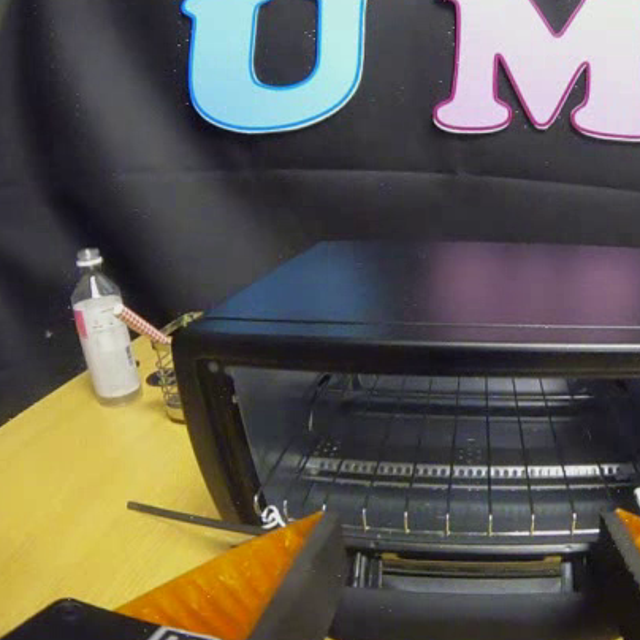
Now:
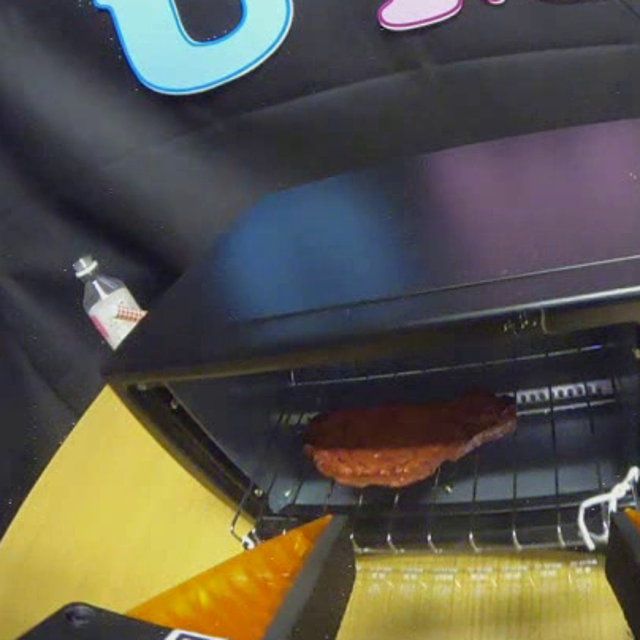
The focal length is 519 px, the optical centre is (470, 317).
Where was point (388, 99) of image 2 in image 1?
[417, 192]
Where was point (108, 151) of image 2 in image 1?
[132, 160]
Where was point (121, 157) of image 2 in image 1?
[142, 171]
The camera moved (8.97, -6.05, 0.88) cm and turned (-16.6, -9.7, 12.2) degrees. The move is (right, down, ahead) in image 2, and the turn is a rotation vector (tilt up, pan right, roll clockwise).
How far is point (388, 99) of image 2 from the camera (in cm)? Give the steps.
Match in image 1: (417, 192)
Lens distortion: too large to triangulate
Estimated depth ≈ 65.5 cm
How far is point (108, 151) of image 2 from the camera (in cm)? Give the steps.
Match in image 1: (132, 160)
Lens distortion: too large to triangulate
Estimated depth ≈ 64.3 cm
